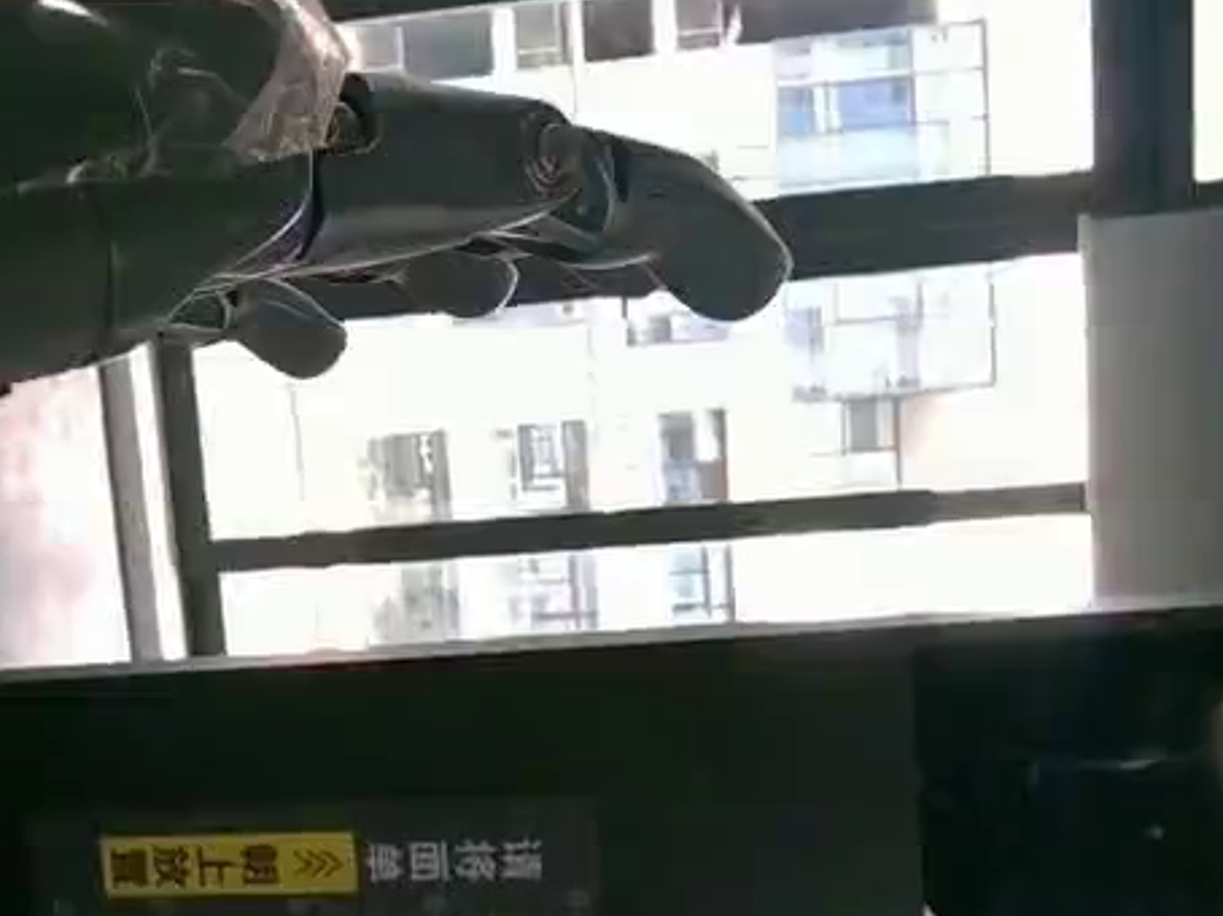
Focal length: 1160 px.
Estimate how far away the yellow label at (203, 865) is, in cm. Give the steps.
Physical size ≈ 9.1 cm
Edges: (100, 867), (356, 863)
Apparent size = √((356 − 100)² + (867 − 863)²) = 256 px
Depth = focal length × physical size / apparent size = 1160 × 9.1 / 256 = 41.2 cm
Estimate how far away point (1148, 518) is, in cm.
191.0
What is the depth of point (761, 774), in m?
0.370
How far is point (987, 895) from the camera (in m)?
0.364
